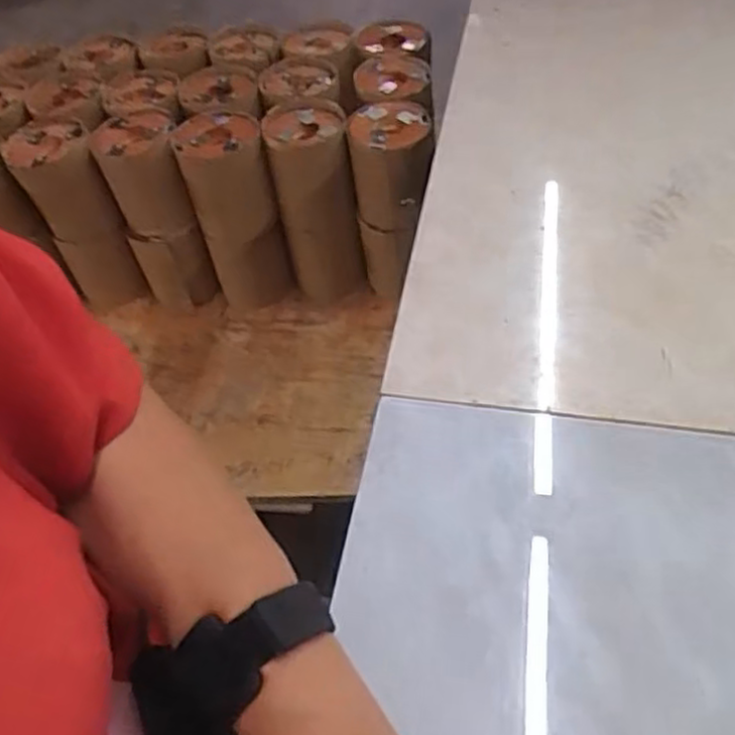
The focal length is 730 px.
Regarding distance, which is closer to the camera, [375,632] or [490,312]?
[375,632]

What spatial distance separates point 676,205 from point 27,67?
755 mm

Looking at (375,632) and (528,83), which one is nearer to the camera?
(375,632)

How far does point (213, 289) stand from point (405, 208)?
0.867 feet

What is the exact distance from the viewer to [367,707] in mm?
304

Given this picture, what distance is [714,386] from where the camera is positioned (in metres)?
0.423

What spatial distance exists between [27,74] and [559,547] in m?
0.815

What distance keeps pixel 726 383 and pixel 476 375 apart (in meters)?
0.147

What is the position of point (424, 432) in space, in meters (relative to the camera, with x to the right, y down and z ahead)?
(0.034, 0.036, 0.422)

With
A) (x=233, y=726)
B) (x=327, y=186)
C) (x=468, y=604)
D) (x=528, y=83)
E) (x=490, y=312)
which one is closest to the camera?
(x=233, y=726)

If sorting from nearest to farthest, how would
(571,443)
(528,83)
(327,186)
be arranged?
(571,443) < (528,83) < (327,186)

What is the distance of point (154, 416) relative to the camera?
0.331 meters

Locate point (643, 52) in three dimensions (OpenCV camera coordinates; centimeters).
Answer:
(25.9, -29.5, 64.0)

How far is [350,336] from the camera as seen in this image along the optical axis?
2.680ft

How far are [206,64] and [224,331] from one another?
312mm

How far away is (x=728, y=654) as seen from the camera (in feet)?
1.118

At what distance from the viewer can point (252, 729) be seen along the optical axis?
0.290 m

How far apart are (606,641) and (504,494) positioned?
83 mm

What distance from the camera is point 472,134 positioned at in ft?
2.033

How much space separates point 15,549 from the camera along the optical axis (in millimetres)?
241

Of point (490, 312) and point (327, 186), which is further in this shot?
point (327, 186)

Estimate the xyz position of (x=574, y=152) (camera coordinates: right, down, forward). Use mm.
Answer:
(170, -176, 572)

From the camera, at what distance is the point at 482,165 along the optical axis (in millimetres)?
589
